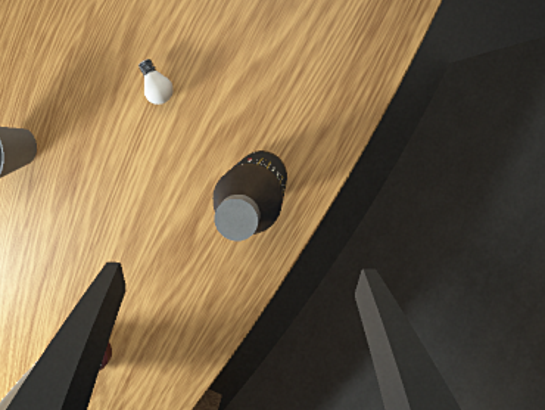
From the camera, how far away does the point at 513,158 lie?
0.527 m

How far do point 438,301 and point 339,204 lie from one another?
0.650 meters

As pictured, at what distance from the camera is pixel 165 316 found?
472mm

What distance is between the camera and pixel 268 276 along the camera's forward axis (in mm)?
444

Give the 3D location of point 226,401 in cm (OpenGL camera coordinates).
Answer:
(-18.8, -85.9, -143.7)

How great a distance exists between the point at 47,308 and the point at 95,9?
452 millimetres

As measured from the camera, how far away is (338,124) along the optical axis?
1.290ft

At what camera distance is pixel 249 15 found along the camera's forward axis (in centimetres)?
36.9

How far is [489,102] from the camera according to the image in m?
0.683

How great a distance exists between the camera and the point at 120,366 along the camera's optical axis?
506mm

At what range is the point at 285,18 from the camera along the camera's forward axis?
1.205 feet

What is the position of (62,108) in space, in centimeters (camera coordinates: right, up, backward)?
(-27.1, 12.4, -41.0)
